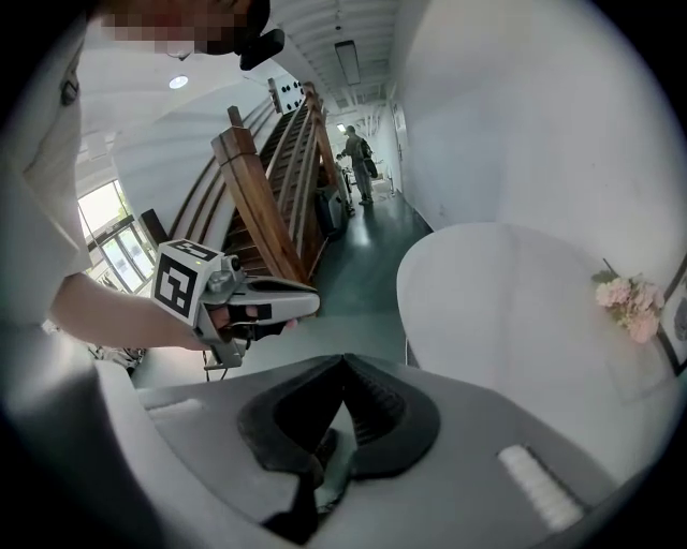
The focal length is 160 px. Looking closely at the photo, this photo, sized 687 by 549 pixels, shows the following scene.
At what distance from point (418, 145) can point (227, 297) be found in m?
2.537

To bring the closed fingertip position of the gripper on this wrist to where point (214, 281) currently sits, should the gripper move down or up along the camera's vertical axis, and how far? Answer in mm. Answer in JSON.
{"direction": "up", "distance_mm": 46}

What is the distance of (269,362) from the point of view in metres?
1.135

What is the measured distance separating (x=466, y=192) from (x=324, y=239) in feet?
5.789

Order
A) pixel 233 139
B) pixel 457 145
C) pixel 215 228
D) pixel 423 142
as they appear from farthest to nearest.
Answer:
pixel 215 228, pixel 423 142, pixel 457 145, pixel 233 139

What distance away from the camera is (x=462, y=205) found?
98.3 centimetres

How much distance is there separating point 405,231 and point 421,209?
1.424ft

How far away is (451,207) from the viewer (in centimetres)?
117.2

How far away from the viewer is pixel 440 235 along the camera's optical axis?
373mm

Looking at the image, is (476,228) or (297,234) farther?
(297,234)

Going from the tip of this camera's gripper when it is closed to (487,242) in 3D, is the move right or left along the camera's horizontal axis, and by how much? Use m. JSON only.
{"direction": "right", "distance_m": 0.357}

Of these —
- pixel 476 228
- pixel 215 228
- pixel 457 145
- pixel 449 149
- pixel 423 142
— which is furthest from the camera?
pixel 215 228

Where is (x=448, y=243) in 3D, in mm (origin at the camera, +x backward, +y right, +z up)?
(-341, 253, 74)

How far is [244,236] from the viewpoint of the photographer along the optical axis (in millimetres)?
1895

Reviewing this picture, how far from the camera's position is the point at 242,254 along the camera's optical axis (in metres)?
1.822

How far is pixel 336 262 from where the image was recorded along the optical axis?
6.385 ft

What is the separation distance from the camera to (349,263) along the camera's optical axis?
1874mm

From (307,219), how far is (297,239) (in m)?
0.398

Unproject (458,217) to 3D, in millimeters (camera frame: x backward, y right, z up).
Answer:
(-1076, 925, 458)

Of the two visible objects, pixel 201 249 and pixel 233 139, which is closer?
pixel 201 249

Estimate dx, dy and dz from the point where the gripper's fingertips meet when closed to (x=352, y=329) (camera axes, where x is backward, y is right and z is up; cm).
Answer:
(-110.1, 9.2, -36.8)

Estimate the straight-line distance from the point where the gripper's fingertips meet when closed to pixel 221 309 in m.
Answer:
0.132

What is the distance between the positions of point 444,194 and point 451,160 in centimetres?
33.4

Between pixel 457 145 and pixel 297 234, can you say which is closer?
pixel 457 145

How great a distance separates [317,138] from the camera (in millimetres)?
2105

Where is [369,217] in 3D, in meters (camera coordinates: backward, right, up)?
(-2.882, 0.523, 1.077)

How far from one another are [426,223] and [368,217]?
1.174 meters
